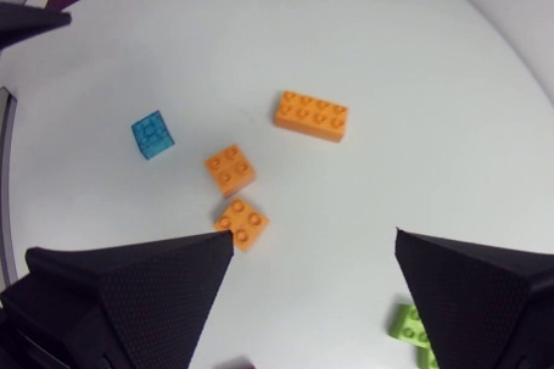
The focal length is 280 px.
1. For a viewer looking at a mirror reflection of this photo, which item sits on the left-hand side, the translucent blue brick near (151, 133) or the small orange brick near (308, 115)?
the small orange brick
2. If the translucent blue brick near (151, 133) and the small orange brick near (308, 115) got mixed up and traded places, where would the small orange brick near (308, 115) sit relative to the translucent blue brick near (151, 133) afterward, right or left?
left
